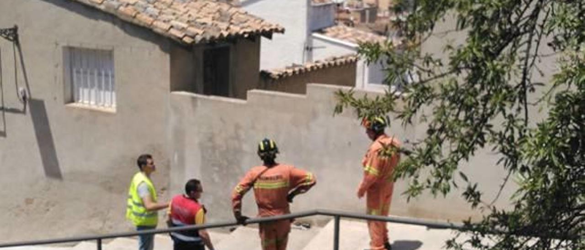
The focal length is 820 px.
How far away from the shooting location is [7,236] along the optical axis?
12.8 m

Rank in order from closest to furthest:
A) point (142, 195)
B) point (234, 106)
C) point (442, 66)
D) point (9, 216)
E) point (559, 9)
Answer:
point (559, 9) < point (442, 66) < point (142, 195) < point (234, 106) < point (9, 216)

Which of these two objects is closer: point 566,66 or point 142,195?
point 566,66

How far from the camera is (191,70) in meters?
11.3

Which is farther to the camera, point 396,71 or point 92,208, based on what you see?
point 92,208

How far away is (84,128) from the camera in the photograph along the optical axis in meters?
11.8

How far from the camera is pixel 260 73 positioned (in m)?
13.5

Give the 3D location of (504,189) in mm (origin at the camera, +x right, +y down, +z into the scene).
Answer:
(2260, 690, 8758)

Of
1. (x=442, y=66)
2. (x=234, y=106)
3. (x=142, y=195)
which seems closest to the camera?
(x=442, y=66)

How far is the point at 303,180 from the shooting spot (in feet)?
23.9

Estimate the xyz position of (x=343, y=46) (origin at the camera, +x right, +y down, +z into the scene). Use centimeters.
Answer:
(124, -189, 1980)

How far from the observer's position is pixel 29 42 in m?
11.9

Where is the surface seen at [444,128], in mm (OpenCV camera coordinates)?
(748, 17, 4027)

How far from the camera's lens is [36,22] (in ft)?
38.6

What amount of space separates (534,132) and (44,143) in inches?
390

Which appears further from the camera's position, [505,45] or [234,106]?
[234,106]

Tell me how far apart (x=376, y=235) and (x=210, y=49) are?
4869 mm

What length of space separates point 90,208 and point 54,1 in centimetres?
303

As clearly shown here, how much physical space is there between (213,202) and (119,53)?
7.99 feet

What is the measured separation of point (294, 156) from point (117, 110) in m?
2.81

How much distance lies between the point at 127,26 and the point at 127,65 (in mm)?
535

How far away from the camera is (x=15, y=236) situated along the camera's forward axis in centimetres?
1277

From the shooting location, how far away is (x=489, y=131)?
12.9 feet
